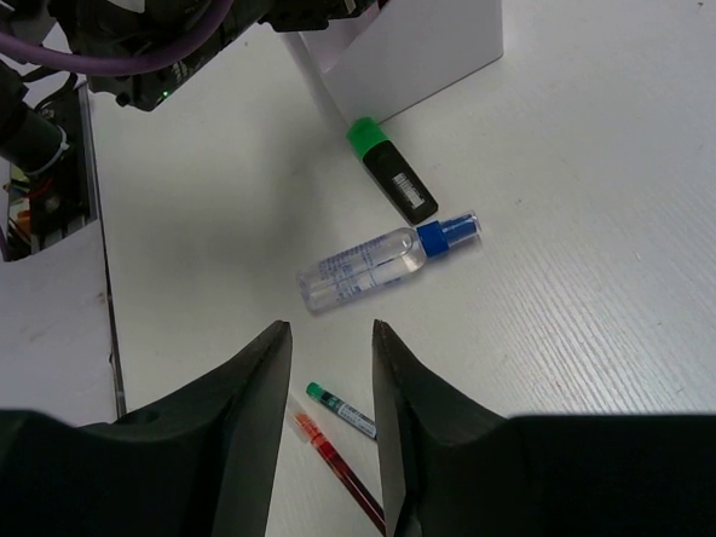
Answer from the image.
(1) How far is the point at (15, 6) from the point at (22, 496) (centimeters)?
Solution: My estimate is 23.0 centimeters.
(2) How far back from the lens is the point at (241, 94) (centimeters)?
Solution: It's 48.4 centimeters away.
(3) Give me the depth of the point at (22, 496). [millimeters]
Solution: Somewhere near 34 millimeters.
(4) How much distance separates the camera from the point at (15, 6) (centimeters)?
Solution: About 19.1 centimeters.
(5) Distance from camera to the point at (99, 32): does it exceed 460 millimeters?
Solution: no
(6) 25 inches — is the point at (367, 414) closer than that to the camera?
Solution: yes
